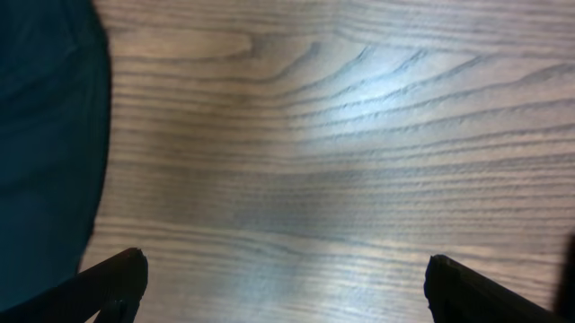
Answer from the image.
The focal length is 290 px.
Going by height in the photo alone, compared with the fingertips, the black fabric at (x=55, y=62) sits higher.
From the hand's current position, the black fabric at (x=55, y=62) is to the left.
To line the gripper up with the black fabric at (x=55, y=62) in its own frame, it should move 5.4 in left and 2.0 in up.
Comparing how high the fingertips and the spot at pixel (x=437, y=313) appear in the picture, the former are higher.
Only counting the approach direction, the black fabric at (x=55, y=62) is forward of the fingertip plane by 4.2 in.
